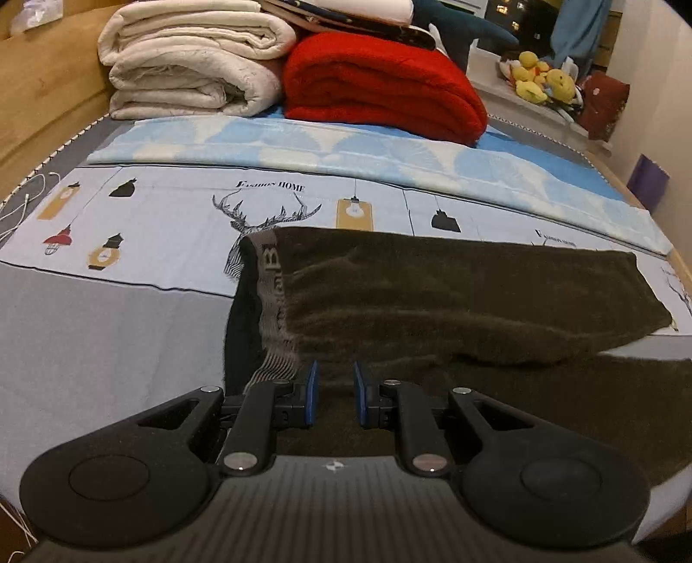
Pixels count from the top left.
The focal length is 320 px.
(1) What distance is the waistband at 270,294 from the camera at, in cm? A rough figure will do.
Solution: around 36 centimetres
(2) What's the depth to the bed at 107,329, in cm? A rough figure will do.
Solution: around 32 centimetres
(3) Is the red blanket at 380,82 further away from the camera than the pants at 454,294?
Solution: yes
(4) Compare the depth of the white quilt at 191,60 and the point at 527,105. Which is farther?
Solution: the point at 527,105
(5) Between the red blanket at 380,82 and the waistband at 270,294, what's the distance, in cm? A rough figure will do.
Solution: around 65 centimetres
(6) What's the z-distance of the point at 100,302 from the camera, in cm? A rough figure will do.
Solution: around 34 centimetres
